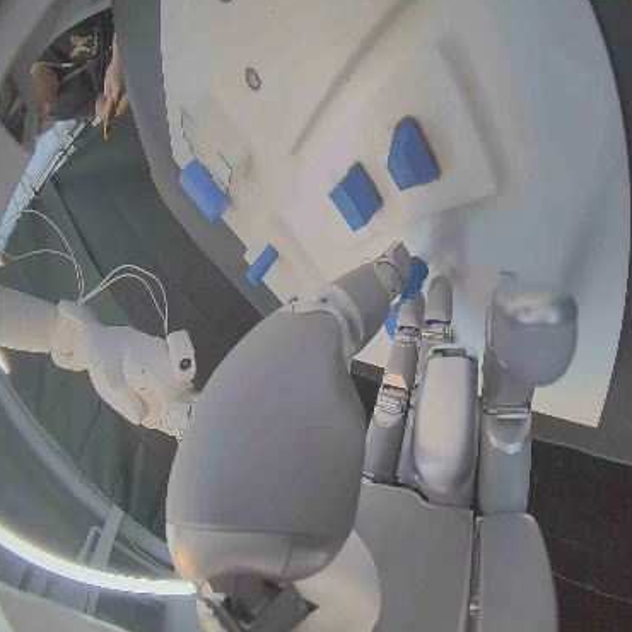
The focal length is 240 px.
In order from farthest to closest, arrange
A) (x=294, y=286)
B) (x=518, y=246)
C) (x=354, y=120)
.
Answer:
(x=294, y=286), (x=354, y=120), (x=518, y=246)

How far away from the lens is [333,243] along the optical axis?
0.611 ft

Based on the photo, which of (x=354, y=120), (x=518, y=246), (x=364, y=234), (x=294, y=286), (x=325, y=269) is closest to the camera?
(x=518, y=246)

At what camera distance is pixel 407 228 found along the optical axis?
12.6 centimetres

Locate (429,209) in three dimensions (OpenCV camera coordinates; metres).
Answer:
(0.054, -0.044, 0.101)

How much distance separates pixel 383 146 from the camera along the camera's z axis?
0.100 m

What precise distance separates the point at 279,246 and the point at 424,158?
0.635 feet

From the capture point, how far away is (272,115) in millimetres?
140

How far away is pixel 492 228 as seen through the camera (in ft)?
0.282

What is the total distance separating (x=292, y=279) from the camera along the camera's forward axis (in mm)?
288

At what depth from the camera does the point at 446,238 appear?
109 millimetres

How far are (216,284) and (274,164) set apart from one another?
1.129 metres

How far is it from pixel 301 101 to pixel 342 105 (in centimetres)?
2.6

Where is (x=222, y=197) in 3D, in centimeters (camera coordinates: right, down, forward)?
(-12.3, -12.4, 28.2)

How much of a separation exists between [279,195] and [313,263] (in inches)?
2.42

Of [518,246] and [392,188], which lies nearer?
[518,246]

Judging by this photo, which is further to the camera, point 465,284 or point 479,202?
point 465,284

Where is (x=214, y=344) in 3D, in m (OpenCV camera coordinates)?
(-0.580, 0.117, 1.263)

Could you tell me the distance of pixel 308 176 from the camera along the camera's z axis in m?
0.157

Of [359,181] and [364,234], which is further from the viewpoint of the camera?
[364,234]

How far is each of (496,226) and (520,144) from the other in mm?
34

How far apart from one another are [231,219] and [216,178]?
0.257 feet

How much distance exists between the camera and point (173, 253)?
43.08 inches
